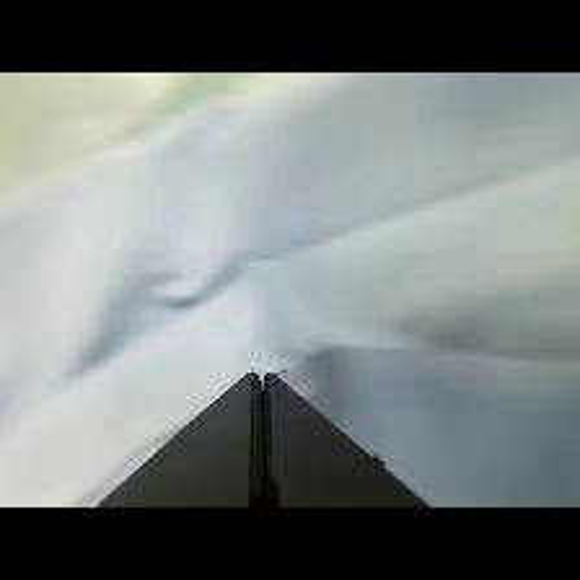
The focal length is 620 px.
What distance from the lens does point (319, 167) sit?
0.294 m
